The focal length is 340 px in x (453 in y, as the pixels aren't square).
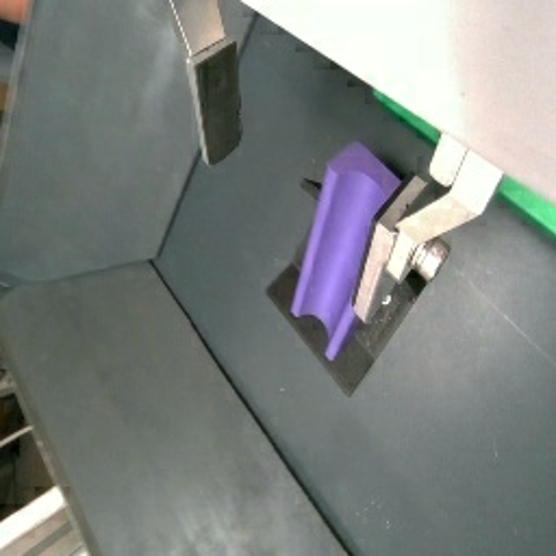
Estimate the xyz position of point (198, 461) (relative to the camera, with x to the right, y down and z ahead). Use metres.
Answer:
(-0.087, 0.164, 0.402)

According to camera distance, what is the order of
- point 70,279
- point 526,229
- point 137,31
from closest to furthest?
point 526,229
point 137,31
point 70,279

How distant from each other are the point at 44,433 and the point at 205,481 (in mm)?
207

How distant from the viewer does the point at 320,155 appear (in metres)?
0.364

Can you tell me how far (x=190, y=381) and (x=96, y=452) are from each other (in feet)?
0.408

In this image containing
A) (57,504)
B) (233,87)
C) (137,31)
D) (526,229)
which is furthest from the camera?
(57,504)

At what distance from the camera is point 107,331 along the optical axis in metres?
0.462

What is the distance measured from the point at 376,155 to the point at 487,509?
0.269m

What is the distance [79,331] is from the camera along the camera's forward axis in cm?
46.2

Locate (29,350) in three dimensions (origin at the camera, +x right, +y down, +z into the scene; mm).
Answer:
(-324, 73, 449)

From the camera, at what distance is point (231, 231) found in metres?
0.430

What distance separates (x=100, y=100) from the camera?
1.324 ft

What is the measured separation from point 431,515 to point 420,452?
0.048 meters

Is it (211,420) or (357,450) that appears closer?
(357,450)

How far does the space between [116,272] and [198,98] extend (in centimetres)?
41.0

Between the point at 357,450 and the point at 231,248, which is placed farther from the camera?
the point at 231,248

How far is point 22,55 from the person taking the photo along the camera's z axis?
1.243 ft

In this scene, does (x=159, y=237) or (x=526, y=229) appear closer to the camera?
(x=526, y=229)

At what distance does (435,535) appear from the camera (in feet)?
1.087

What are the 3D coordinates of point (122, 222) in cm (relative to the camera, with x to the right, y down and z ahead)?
(-20.6, -5.7, 46.6)

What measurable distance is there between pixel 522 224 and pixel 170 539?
418mm

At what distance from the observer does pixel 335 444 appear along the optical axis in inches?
14.91

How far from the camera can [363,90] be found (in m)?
0.338
